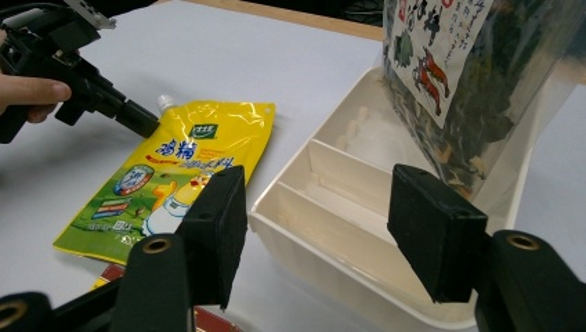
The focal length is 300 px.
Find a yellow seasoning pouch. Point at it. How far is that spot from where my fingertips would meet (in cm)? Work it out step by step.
Where the fingertips would meet: pixel (316, 183), depth ≈ 11.2 cm
Yellow seasoning pouch: pixel (210, 136), depth ≈ 33.3 cm
Forward = object depth − fingertip depth = 33.3 − 11.2 = 22.1 cm
Right of the fingertips ≈ -9.9 cm
Down from the fingertips ≈ -4.0 cm
Straight-line distance = √(forward² + right² + down²) = √(22.1² + (-9.9)² + (-4.0)²) = 24.5 cm
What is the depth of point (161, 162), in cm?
31.0
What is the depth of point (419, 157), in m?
0.29
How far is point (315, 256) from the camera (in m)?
0.15
